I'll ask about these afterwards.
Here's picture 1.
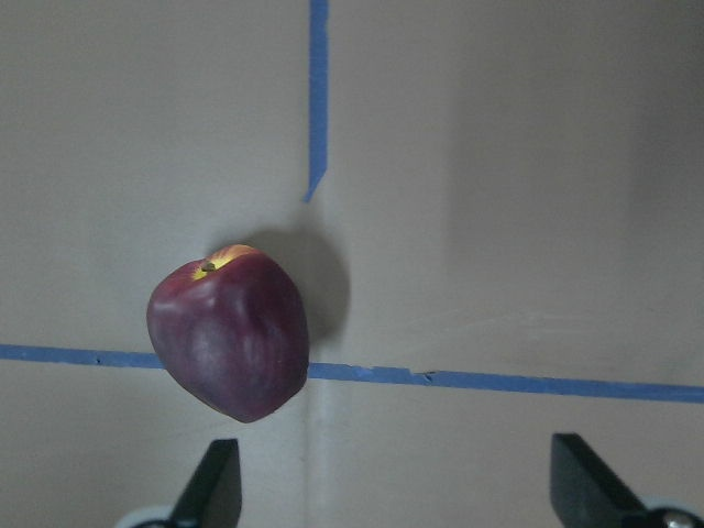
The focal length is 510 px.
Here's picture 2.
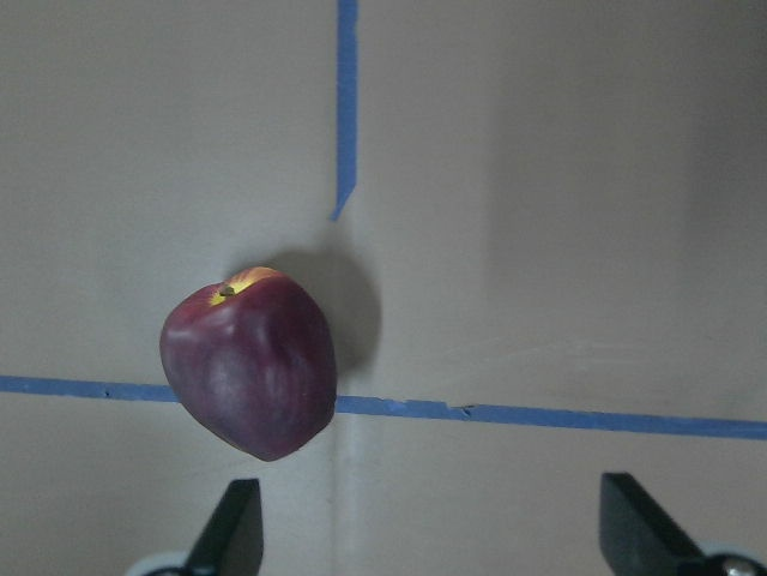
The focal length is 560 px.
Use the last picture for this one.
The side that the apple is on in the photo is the left.
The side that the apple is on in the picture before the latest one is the left.
